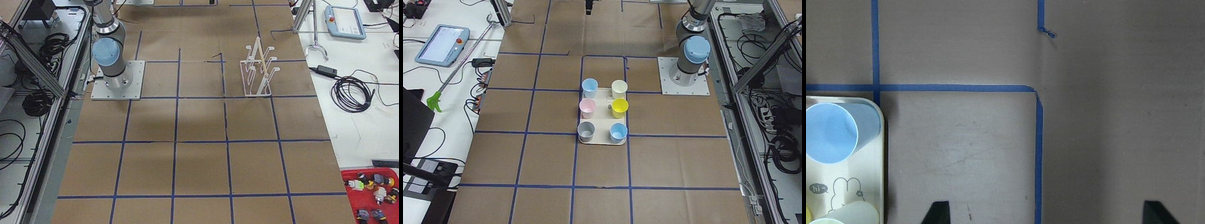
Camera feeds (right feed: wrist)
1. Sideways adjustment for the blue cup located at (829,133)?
28.3 centimeters left
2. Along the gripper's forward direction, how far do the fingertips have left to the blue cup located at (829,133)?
26.9 centimeters
